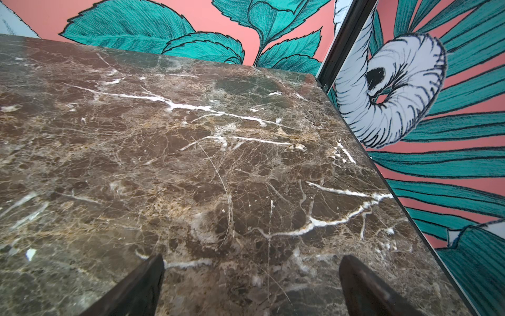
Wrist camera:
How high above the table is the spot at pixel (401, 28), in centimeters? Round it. 12
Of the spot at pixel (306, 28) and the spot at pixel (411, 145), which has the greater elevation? spot at pixel (306, 28)
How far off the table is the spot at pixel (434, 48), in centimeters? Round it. 12
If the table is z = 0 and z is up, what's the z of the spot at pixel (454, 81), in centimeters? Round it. 10
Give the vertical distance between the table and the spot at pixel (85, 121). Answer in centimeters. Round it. 0
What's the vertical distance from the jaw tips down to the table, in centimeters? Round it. 6
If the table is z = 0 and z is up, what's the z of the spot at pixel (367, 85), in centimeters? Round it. 3
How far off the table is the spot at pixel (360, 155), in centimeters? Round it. 0
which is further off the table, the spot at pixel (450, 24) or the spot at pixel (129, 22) spot at pixel (450, 24)
